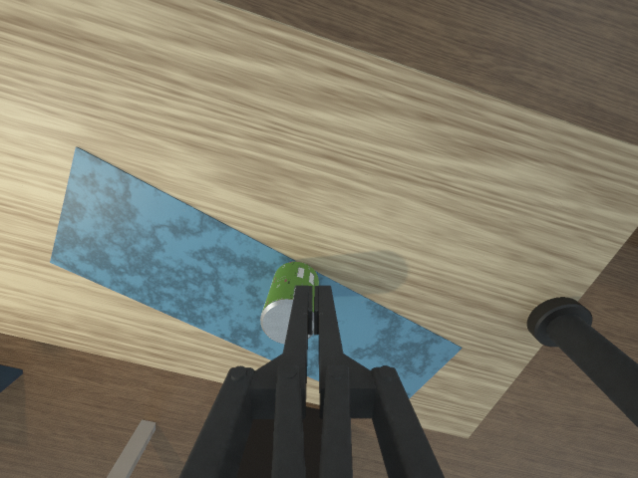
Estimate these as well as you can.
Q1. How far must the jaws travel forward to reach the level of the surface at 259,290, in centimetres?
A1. 29.3 cm

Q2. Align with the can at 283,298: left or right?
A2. Left

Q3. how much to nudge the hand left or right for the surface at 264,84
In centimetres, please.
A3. 6.2 cm left

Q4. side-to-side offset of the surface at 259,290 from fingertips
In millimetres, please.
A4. 93 mm left

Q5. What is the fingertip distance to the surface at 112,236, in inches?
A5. 17.6 in

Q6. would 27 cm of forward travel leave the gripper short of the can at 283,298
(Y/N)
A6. N

